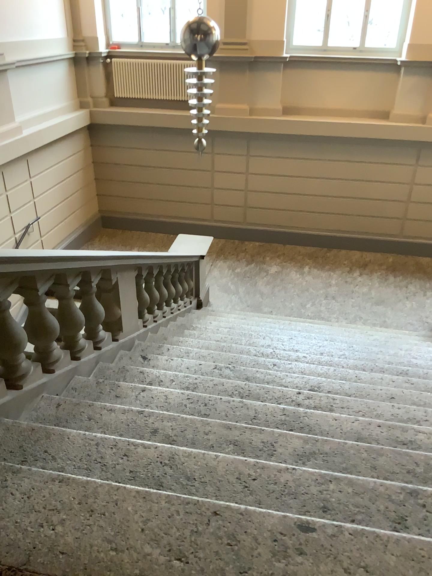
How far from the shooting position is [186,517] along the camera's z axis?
5.10 feet

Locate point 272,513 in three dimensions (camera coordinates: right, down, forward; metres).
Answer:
(0.19, 0.76, 1.58)

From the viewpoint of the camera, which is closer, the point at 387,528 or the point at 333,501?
the point at 387,528

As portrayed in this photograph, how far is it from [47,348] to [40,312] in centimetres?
22

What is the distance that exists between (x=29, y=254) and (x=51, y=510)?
1.12m

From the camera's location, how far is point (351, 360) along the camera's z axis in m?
4.00

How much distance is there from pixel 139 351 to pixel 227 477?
6.20 feet

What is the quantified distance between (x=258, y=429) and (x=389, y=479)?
67cm

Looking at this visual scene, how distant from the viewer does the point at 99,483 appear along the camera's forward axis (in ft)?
5.51

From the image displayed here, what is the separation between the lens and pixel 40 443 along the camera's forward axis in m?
2.01

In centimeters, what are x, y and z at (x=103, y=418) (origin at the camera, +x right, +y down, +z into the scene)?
(-54, 67, 233)

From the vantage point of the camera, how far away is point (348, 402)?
2.94 metres

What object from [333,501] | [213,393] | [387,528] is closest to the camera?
[387,528]

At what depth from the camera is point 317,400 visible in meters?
2.96

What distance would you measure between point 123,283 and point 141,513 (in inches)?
87.1

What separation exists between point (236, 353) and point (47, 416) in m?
1.94

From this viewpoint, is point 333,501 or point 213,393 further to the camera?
point 213,393

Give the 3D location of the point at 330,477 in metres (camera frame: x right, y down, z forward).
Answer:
(0.47, 0.79, 1.93)

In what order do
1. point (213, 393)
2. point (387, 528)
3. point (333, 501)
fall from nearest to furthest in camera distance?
1. point (387, 528)
2. point (333, 501)
3. point (213, 393)

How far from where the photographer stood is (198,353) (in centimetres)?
383

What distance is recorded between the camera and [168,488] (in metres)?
1.78

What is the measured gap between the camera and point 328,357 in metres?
4.05
